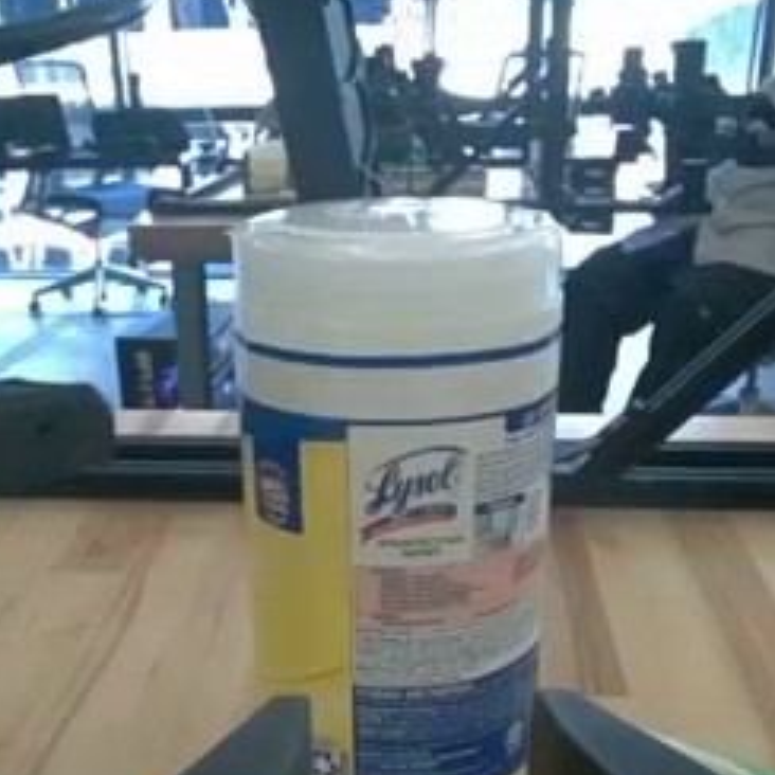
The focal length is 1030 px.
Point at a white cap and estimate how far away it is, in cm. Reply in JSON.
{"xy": [398, 274], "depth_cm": 29.2}
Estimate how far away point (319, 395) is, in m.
0.307
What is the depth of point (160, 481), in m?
0.684
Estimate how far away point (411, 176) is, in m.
2.039
